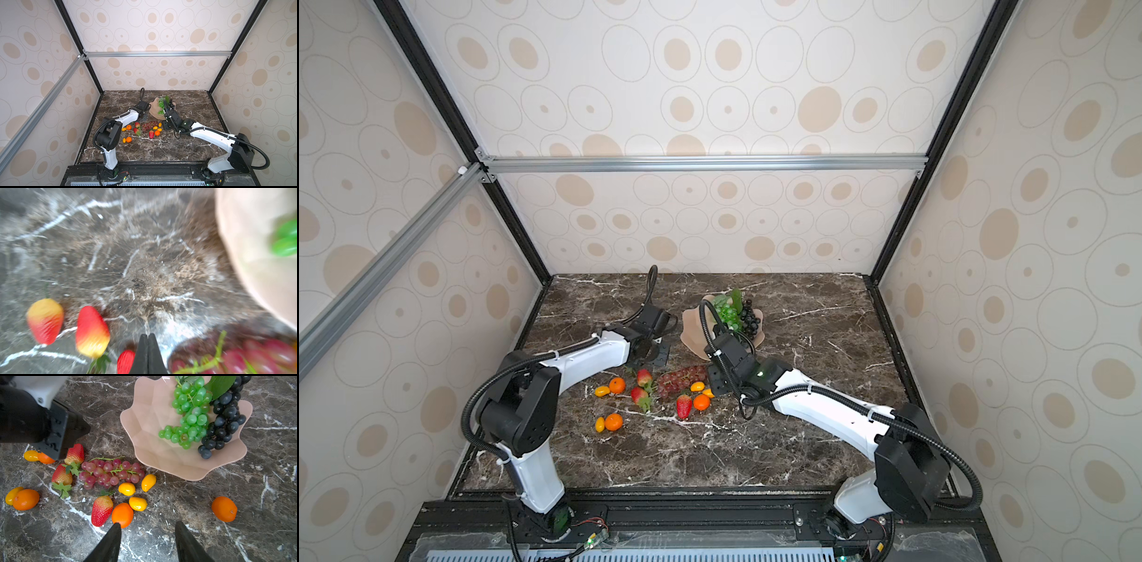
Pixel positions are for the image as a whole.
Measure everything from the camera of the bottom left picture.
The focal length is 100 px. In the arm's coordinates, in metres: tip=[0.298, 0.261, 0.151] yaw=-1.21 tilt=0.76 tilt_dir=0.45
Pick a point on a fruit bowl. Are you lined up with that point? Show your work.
Fruit bowl: pixel (152, 416)
Where the gripper would land, going straight down: (152, 512)
Gap right in the picture ≈ 0.005 m
Gap up in the picture ≈ 0.214 m
Picture right, in the arm's axes = (cos(yaw), sin(yaw)) = (cos(-1.21), sin(-1.21)) = (0.353, -0.936)
Picture up, in the arm's axes = (-sin(yaw), cos(yaw)) = (0.936, 0.353)
Move = gap right × picture right + gap up × picture up = 0.005 × (0.353, -0.936) + 0.214 × (0.936, 0.353) = (0.202, 0.071) m
New position = tip + move = (0.298, 0.261) + (0.202, 0.071) = (0.500, 0.332) m
Length of the move = √(0.202² + 0.071²) = 0.214 m
Lined up (within 0.02 m)? 0.214 ≥ 0.02, so no
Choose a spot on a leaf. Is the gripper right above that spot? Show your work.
Leaf: pixel (220, 383)
Where the gripper would land, going straight down: (152, 512)
Gap right in the picture ≈ 0.127 m
Gap up in the picture ≈ 0.207 m
Picture right, in the arm's axes = (cos(yaw), sin(yaw)) = (cos(-1.21), sin(-1.21)) = (0.353, -0.936)
Picture up, in the arm's axes = (-sin(yaw), cos(yaw)) = (0.936, 0.353)
Move = gap right × picture right + gap up × picture up = 0.127 × (0.353, -0.936) + 0.207 × (0.936, 0.353) = (0.239, -0.046) m
New position = tip + move = (0.298, 0.261) + (0.239, -0.046) = (0.537, 0.215) m
Length of the move = √(0.239² + (-0.046)²) = 0.243 m
Lined up (within 0.02 m)? 0.243 ≥ 0.02, so no
